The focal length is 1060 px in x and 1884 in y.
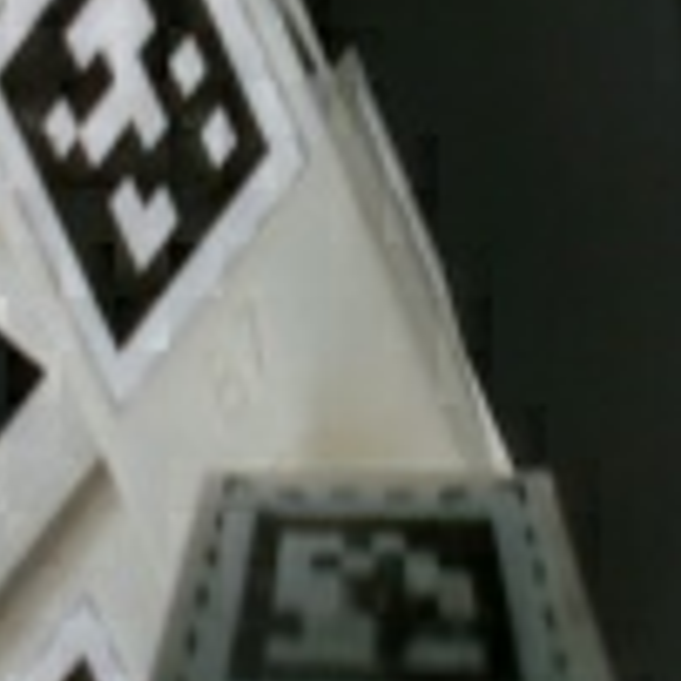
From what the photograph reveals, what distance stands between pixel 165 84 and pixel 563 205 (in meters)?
0.116

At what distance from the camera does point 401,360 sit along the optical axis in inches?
4.41

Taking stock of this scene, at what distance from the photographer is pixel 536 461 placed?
214 mm

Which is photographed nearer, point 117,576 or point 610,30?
point 117,576

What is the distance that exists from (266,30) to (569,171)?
0.111 metres

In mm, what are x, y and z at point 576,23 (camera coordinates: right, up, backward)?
(44, 34, -203)

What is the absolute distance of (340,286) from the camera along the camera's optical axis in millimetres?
111

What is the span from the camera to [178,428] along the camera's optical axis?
0.113 metres

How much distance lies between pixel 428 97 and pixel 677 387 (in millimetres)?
59

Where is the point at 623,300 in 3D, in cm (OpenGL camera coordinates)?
(5.5, 0.4, -21.0)

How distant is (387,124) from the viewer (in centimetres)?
20.5

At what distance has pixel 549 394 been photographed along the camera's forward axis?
212mm

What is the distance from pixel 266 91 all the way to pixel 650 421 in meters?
0.127

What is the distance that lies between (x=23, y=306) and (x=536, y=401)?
11.9 centimetres

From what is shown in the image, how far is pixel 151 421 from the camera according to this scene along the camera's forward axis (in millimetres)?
113

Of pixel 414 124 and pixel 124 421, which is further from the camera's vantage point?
pixel 414 124

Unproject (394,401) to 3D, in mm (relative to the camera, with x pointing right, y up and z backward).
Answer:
(6, -4, -112)

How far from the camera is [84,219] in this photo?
11.1 centimetres

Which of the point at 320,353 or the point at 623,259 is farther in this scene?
the point at 623,259

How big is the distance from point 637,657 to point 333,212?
0.132 metres

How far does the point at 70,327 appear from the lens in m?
0.112
